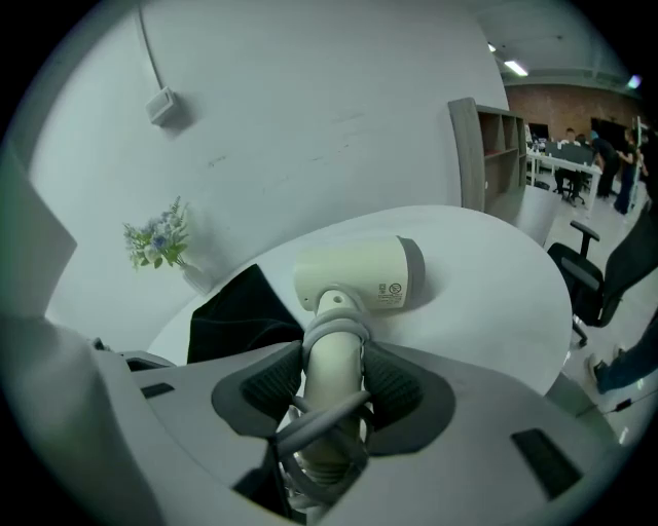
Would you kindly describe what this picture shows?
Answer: A gripper is at a cream hair dryer with its cord wrapped around the handle, above a white table with a black cloth and a vase of flowers, while people work in an office in the background.
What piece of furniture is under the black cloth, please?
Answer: A white table
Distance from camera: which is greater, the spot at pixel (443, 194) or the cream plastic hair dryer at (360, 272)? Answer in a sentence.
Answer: The spot at pixel (443, 194) is further.
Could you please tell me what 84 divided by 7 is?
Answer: 12
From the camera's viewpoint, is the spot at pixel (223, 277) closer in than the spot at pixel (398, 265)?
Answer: no
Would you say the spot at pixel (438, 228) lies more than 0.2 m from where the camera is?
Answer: yes
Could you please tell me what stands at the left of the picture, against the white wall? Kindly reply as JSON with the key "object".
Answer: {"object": "vase of flowers"}
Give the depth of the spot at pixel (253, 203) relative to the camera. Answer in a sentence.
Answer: That's 0.436 m.
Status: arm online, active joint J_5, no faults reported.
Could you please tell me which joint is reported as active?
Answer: J_5
